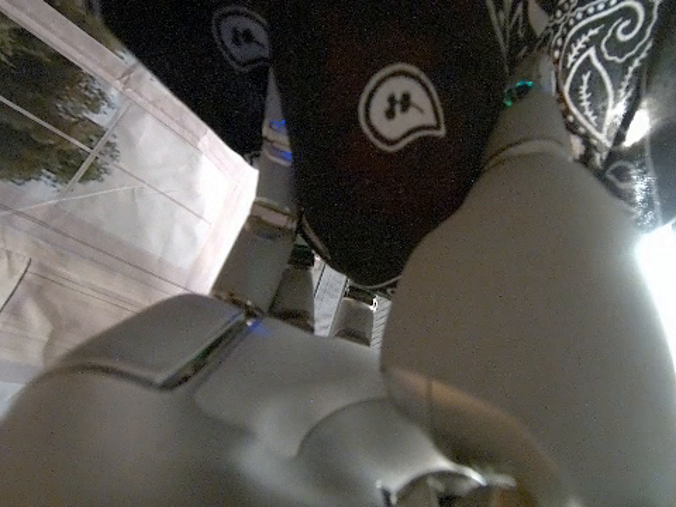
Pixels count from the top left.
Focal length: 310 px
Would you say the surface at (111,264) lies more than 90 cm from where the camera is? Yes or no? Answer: No
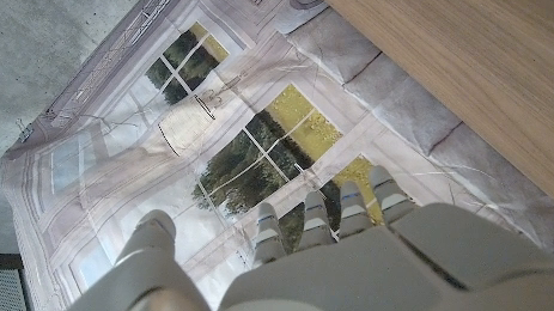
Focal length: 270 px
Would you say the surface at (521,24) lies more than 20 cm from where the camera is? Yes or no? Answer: Yes
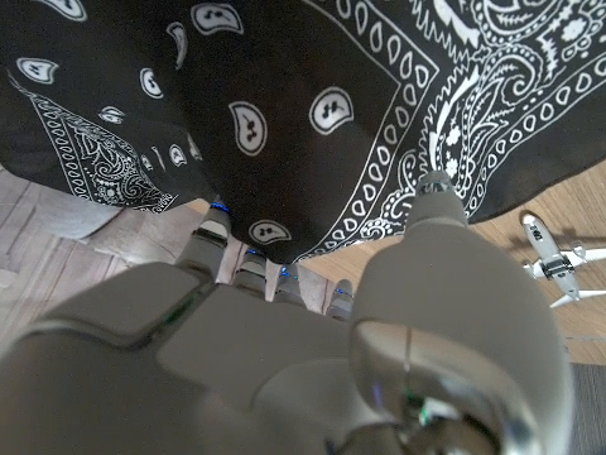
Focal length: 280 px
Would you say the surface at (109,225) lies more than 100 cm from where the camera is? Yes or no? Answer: No
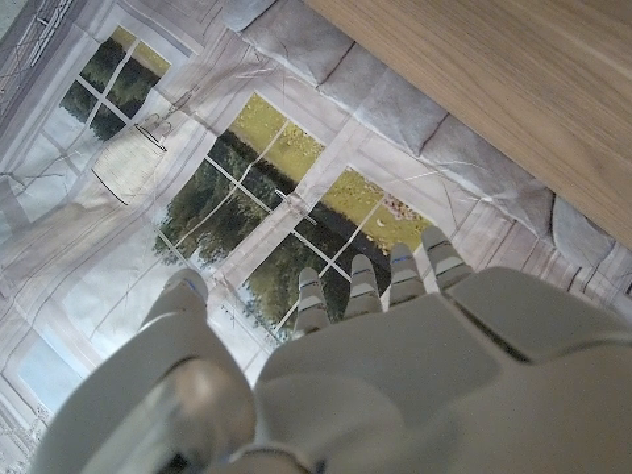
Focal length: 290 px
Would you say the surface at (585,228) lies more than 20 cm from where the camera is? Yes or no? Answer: Yes
